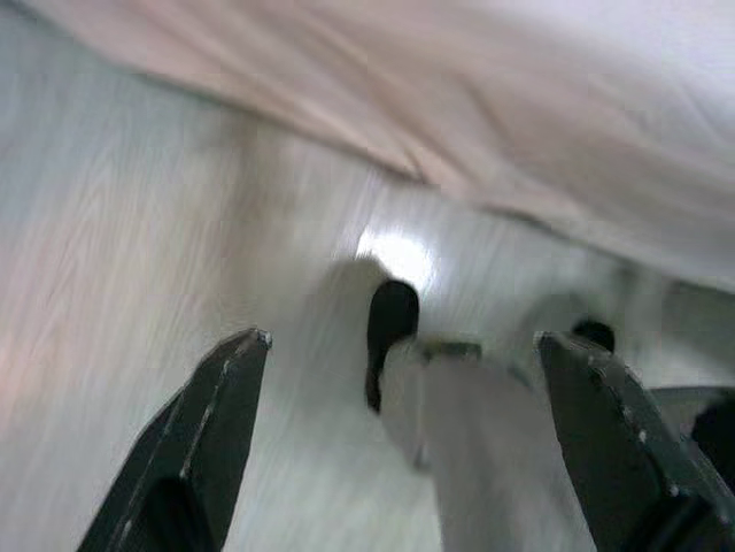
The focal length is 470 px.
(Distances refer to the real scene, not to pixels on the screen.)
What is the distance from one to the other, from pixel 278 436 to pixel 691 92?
0.592 m

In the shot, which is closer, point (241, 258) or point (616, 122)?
point (616, 122)

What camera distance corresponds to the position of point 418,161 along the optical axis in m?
0.379

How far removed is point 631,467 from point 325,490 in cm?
63.5

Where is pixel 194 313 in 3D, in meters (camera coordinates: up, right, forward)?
(-0.058, -0.237, 0.627)

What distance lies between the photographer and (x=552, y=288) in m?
0.647

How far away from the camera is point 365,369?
64.2 centimetres

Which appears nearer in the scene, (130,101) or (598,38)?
(598,38)

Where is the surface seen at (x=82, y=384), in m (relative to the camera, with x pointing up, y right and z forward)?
(-0.157, -0.397, 0.636)

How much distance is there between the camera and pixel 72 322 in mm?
632

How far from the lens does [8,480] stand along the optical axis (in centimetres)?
64.2

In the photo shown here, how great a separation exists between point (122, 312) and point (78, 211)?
0.147 m

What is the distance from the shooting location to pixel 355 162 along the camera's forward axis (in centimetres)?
62.0

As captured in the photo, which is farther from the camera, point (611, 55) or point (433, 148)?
point (433, 148)

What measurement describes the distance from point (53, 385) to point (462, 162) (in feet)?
2.058

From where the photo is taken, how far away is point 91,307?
0.631m

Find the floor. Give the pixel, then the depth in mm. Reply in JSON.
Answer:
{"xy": [103, 288], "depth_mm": 629}

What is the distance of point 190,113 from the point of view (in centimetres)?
60.9
